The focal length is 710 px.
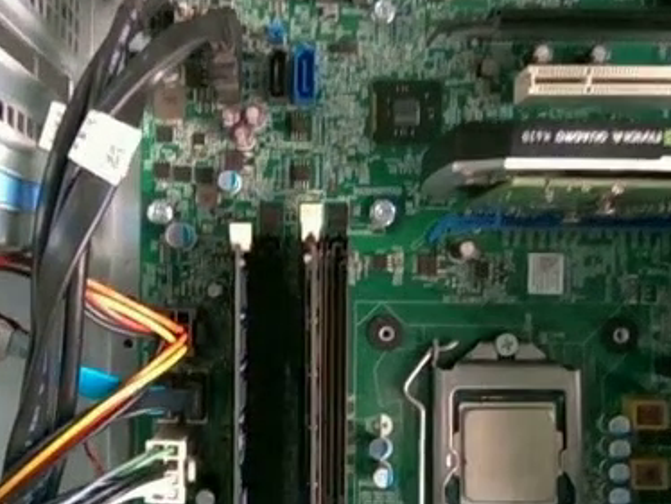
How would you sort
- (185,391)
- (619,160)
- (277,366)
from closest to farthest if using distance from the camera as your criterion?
1. (619,160)
2. (185,391)
3. (277,366)

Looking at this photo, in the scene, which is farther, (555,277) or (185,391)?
(555,277)

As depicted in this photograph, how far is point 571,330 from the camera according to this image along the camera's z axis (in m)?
0.234

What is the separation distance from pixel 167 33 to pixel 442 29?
9.7cm

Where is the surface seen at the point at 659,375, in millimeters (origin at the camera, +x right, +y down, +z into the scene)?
(102, 39, 235)

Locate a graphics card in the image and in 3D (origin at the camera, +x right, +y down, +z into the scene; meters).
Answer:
(643, 153), at (0.068, -0.022, 0.166)

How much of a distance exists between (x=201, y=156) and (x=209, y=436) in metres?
0.089

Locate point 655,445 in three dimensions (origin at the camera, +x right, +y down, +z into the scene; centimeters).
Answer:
(10.1, 6.1, 23.4)

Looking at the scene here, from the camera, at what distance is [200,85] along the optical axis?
0.224m

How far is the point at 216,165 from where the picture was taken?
22.5 centimetres

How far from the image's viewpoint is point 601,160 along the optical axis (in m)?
0.165

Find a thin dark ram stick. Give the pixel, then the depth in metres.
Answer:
(266,417), 0.219 metres

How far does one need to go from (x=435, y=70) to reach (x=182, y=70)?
81mm

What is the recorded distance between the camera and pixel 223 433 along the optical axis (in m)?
0.222

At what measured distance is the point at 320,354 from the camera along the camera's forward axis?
221 millimetres

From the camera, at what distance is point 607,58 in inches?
9.12

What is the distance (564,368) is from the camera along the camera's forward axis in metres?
0.229

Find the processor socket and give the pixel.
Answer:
(508, 451)

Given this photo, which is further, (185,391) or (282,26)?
(282,26)

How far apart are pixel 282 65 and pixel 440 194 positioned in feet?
0.220
